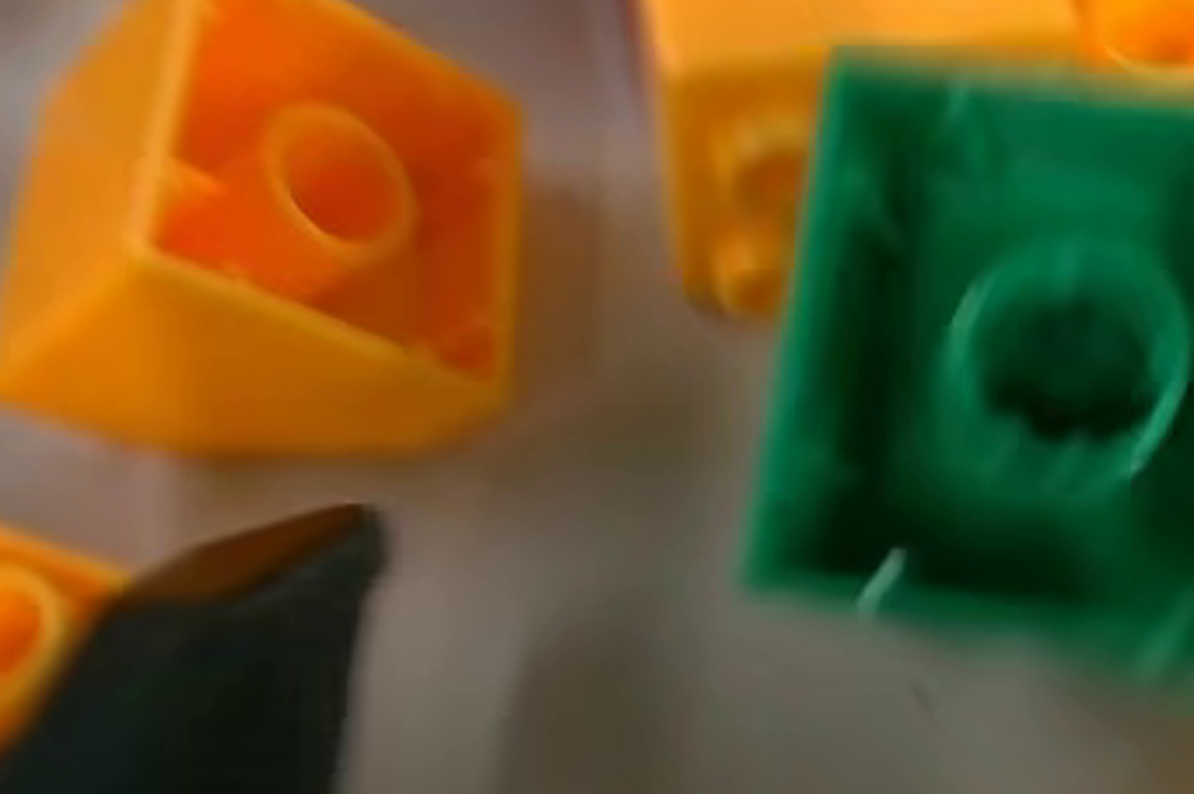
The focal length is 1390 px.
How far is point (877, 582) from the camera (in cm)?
8.1
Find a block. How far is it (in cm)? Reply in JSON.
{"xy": [271, 211], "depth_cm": 10.5}
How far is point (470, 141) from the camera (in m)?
0.12
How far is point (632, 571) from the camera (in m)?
0.11
